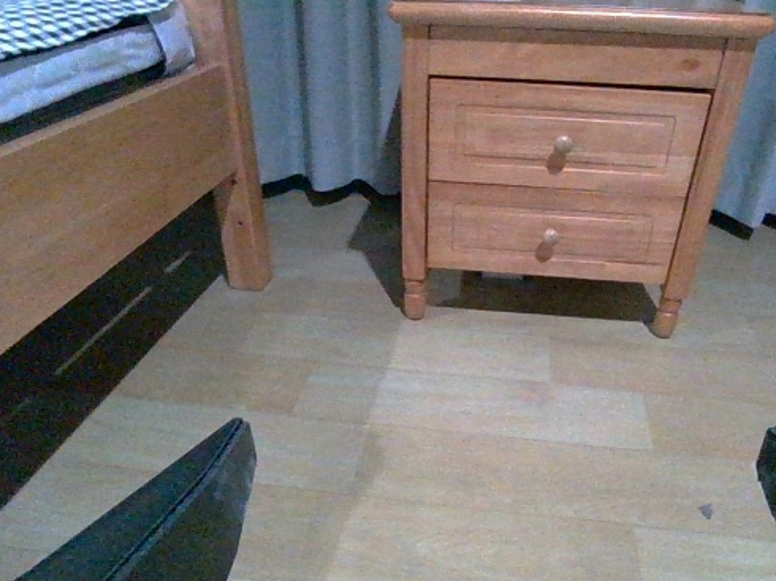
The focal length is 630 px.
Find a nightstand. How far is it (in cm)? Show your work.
Pixel: (569, 108)
Edges: (402, 142), (722, 166)
Apparent span = √((722 - 402)² + (166 - 142)²) = 321 px
Actual span ≈ 44.1 cm
Distance = focal length · actual span / apparent span = 630 · 44.1 / 321 = 86.6 cm
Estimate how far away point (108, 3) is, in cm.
70.8
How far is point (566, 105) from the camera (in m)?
0.841
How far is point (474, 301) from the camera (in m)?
1.111
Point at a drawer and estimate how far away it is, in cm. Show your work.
Pixel: (499, 132)
Edges: (429, 127), (696, 146)
Apparent span = √((696 - 429)² + (146 - 127)²) = 268 px
Actual span ≈ 36.3 cm
Distance = focal length · actual span / apparent span = 630 · 36.3 / 268 = 85.3 cm
